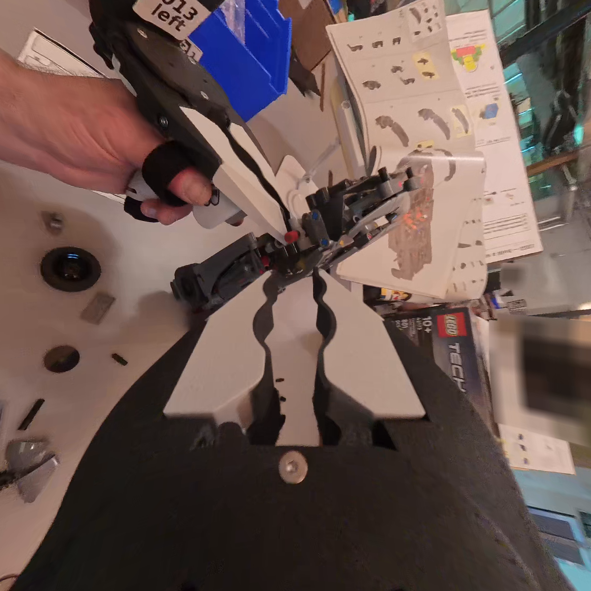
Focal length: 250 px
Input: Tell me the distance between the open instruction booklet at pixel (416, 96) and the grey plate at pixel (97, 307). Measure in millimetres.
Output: Approximately 540 millimetres.
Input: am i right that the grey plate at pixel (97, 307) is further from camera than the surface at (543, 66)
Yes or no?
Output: No.
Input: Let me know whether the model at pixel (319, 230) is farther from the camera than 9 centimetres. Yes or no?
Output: Yes.
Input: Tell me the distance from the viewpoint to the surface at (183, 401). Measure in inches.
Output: Approximately 2.6 inches.
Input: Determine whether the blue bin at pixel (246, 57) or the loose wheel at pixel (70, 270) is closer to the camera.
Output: The loose wheel.
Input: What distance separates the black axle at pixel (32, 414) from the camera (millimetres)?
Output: Approximately 208 millimetres.
